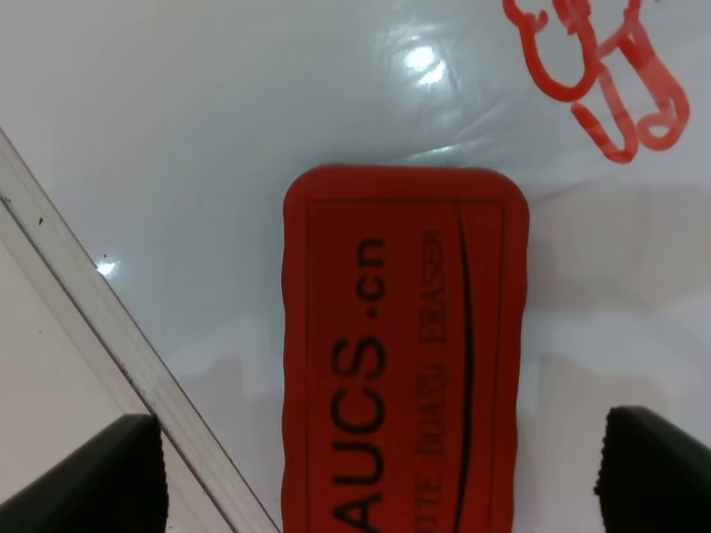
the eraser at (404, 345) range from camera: 15.9 cm.
